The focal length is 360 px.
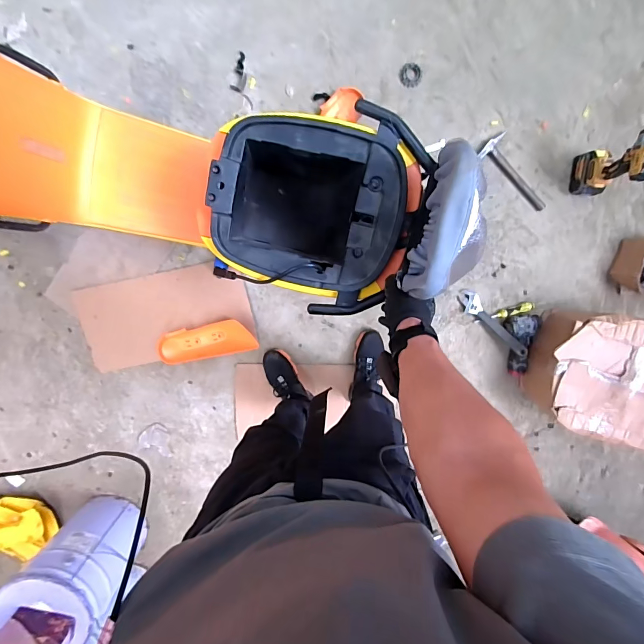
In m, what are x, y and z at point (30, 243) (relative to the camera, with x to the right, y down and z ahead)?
(-0.929, -0.250, 1.149)

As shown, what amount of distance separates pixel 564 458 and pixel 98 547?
1673 mm

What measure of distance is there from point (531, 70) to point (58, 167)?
1.346 metres

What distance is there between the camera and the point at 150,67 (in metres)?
1.083

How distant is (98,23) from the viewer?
41.76 inches

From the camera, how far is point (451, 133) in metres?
1.126

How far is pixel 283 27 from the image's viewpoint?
3.461 ft

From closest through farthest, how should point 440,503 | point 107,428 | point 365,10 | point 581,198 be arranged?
point 440,503 → point 365,10 → point 581,198 → point 107,428

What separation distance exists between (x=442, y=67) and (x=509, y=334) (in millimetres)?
862

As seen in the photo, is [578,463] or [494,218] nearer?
[494,218]

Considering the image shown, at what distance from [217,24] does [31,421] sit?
145.5cm

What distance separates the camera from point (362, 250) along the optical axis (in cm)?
58.9

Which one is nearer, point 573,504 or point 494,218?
point 494,218

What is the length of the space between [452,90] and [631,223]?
2.500ft

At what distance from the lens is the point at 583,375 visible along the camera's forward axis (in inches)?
42.94

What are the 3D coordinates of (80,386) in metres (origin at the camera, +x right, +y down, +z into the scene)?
(-0.843, 0.224, 1.257)

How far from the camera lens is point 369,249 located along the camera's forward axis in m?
0.587

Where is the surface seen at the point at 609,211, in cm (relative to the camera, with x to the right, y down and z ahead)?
(95.7, -36.8, 119.9)

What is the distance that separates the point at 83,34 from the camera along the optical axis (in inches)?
41.88

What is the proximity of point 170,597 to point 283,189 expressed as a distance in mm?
743

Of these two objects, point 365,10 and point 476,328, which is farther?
point 476,328

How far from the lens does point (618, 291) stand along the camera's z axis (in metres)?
1.230

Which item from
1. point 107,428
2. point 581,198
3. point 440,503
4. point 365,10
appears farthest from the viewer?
point 107,428
